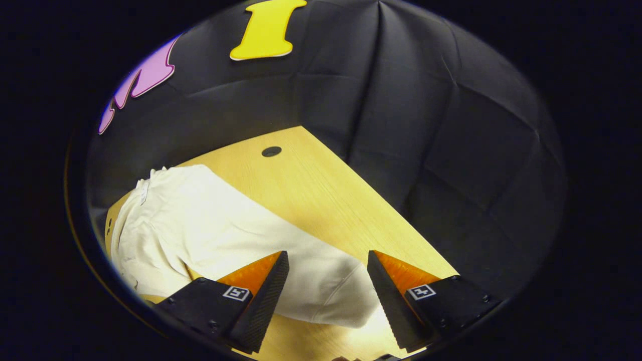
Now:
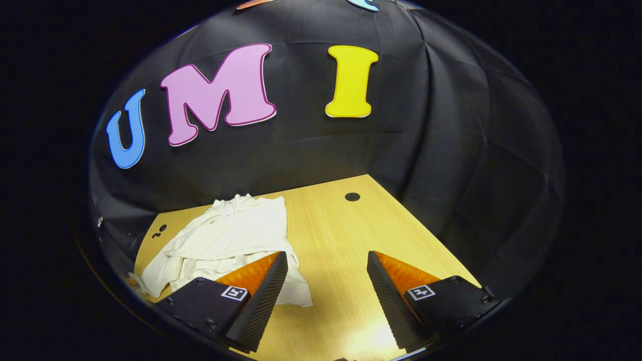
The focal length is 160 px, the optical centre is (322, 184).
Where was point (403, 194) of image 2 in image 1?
[349, 149]
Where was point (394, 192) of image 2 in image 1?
[337, 147]
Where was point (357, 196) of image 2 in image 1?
[277, 150]
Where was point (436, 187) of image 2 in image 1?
[394, 140]
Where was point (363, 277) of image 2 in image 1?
hidden
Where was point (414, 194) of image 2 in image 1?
[365, 149]
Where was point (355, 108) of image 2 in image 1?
[270, 47]
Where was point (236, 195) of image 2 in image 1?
[151, 171]
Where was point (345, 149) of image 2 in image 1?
[260, 96]
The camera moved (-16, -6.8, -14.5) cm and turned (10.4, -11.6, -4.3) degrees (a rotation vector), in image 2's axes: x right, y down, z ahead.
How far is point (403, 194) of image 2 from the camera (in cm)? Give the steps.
In image 1: (349, 149)
Lens distortion: too large to triangulate
Depth ≈ 66.9 cm
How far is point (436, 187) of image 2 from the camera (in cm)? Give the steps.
In image 1: (394, 140)
Lens distortion: too large to triangulate
Depth ≈ 53.8 cm
